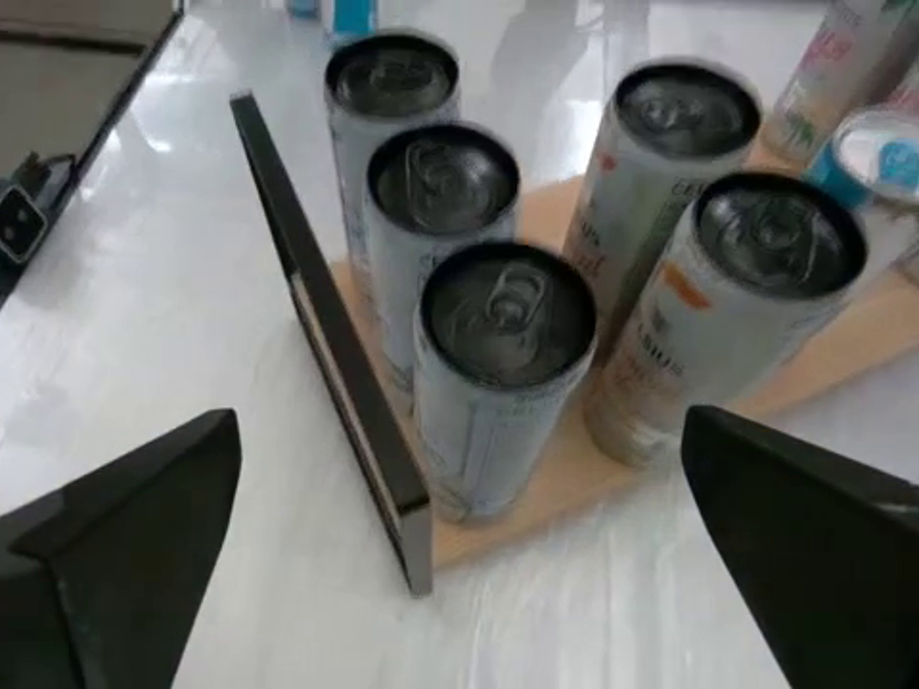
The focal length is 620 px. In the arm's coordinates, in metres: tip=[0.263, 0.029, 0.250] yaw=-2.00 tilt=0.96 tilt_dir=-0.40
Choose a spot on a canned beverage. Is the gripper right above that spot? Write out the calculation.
Canned beverage: at (506, 316)
Spot straight below the gripper: (445, 661)
Gap right in the picture ≈ 0.018 m
Gap up in the picture ≈ 0.069 m
Picture right, in the arm's axes = (cos(yaw), sin(yaw)) = (cos(-2.00), sin(-2.00)) = (-0.416, -0.909)
Picture up, in the arm's axes = (-sin(yaw), cos(yaw)) = (0.909, -0.416)
Move = gap right * picture right + gap up * picture up = 0.018 * (-0.416, -0.909) + 0.069 * (0.909, -0.416) = (0.055, -0.045) m
New position = tip + move = (0.263, 0.029) + (0.055, -0.045) = (0.318, -0.016) m
Distance to move = sqrt(0.055^2 + (-0.045)^2) = 0.071 m
Lined up (within 0.02 m)? 0.071 >= 0.02, so no
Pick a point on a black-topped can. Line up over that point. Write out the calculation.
Black-topped can: at (391, 73)
Spot straight below the gripper: (445, 661)
Gap right in the picture ≈ -0.019 m
Gap up in the picture ≈ 0.184 m
Picture right, in the arm's axes = (cos(yaw), sin(yaw)) = (cos(-2.00), sin(-2.00)) = (-0.416, -0.909)
Picture up, in the arm's axes = (-sin(yaw), cos(yaw)) = (0.909, -0.416)
Move = gap right * picture right + gap up * picture up = -0.019 * (-0.416, -0.909) + 0.184 * (0.909, -0.416) = (0.175, -0.059) m
New position = tip + move = (0.263, 0.029) + (0.175, -0.059) = (0.438, -0.030) m
Distance to move = sqrt(0.175^2 + (-0.059)^2) = 0.185 m
Lined up before the move (within 0.02 m)? 0.185 >= 0.02, so no
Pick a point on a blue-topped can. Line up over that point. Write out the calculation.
Blue-topped can: at (896, 163)
Spot straight below the gripper: (445, 661)
Gap right in the picture ≈ 0.182 m
Gap up in the picture ≈ 0.153 m
Picture right, in the arm's axes = (cos(yaw), sin(yaw)) = (cos(-2.00), sin(-2.00)) = (-0.416, -0.909)
Picture up, in the arm's axes = (-sin(yaw), cos(yaw)) = (0.909, -0.416)
Move = gap right * picture right + gap up * picture up = 0.182 * (-0.416, -0.909) + 0.153 * (0.909, -0.416) = (0.063, -0.229) m
New position = tip + move = (0.263, 0.029) + (0.063, -0.229) = (0.326, -0.200) m
Distance to move = sqrt(0.063^2 + (-0.229)^2) = 0.238 m
Lined up before the move (within 0.02 m)? 0.238 >= 0.02, so no
